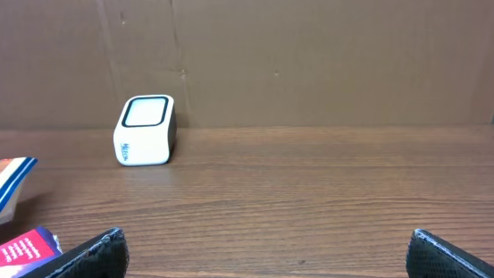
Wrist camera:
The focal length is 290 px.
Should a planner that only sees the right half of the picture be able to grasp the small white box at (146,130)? No.
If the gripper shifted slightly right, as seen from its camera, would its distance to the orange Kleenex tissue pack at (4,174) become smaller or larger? Larger.
